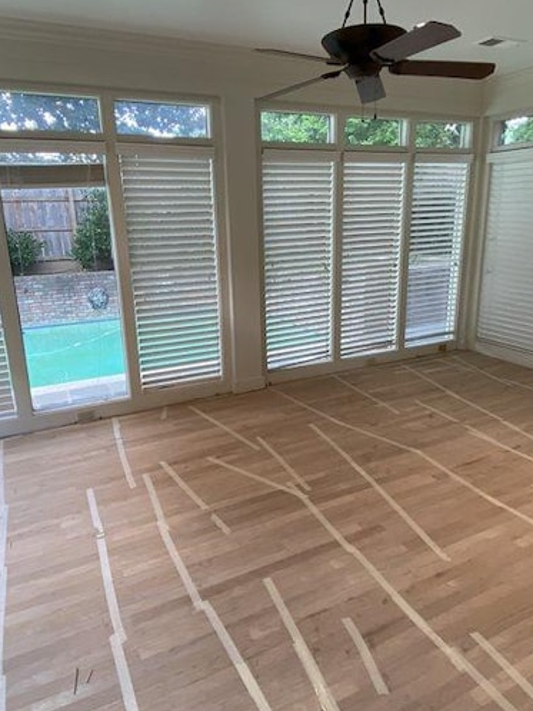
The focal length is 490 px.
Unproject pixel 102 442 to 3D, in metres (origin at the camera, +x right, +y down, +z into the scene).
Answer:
(-1.20, 0.63, 3.62)

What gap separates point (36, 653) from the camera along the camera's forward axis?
1.96m

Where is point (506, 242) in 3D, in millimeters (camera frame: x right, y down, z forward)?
(2463, -1165, 4952)

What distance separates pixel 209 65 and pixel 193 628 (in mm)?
3724

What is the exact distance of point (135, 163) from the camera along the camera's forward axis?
3.67m

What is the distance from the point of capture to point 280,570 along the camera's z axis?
2342 millimetres

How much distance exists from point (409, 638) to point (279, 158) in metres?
3.59

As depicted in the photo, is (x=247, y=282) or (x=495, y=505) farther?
(x=247, y=282)

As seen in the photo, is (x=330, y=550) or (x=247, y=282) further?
(x=247, y=282)

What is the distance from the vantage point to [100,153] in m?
3.56

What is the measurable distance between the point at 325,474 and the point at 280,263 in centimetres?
204

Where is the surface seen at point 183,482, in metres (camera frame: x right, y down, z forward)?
(-0.52, 0.79, 3.09)

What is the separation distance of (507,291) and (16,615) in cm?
492

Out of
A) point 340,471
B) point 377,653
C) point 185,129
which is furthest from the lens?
point 185,129

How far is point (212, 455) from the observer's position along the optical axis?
3392mm

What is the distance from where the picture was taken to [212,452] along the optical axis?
11.2 ft

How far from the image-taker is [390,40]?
2.07m

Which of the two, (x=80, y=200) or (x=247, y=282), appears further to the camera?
(x=247, y=282)

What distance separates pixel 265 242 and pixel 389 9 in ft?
6.26

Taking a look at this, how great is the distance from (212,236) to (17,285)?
1.52 m

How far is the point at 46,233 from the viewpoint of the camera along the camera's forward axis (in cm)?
356

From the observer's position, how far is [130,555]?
8.11 feet

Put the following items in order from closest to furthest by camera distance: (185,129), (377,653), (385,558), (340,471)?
(377,653), (385,558), (340,471), (185,129)
